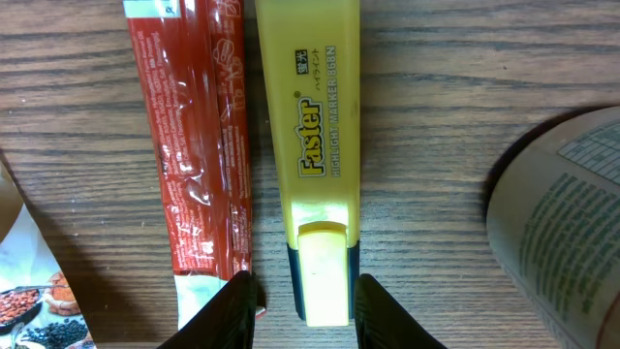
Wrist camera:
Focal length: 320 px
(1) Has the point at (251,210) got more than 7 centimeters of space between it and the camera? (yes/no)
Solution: yes
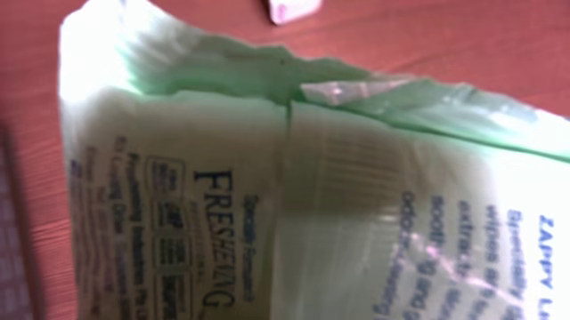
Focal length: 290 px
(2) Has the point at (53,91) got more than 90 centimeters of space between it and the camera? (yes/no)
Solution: no
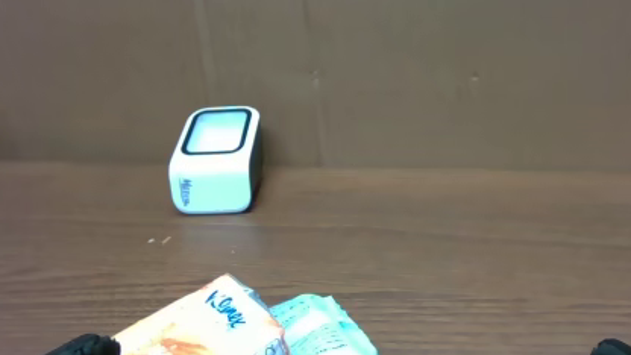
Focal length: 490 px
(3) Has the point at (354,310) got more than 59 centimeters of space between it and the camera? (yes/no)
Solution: no
